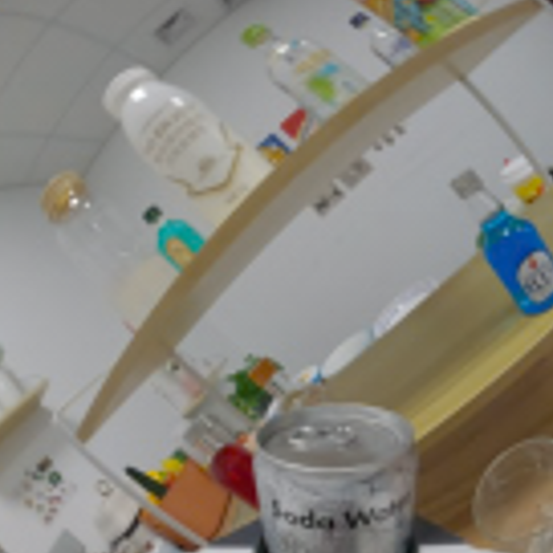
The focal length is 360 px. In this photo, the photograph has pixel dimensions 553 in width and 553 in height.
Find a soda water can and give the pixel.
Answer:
[335, 546]

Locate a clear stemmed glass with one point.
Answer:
(538, 506)

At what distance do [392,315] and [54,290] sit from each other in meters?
1.43

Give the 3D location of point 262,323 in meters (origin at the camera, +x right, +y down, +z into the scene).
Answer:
(-0.090, 0.281, 2.152)

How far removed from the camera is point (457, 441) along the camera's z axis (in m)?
0.35

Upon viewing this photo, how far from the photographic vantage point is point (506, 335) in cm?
19.4

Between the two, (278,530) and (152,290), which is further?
(152,290)

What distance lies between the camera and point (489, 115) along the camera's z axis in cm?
167.3

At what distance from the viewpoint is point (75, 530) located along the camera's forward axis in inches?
26.75

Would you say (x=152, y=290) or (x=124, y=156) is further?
(x=124, y=156)

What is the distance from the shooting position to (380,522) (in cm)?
7.2

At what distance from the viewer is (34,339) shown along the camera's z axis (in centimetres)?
110.4

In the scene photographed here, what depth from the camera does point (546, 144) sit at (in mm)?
1613

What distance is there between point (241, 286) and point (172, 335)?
1.84m

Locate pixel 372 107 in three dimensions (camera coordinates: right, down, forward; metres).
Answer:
(0.044, -0.087, 0.160)

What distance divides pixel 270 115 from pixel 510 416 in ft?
6.49

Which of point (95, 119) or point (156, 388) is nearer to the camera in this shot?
point (156, 388)

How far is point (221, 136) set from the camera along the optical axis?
19.7 centimetres

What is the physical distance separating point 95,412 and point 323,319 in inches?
74.93
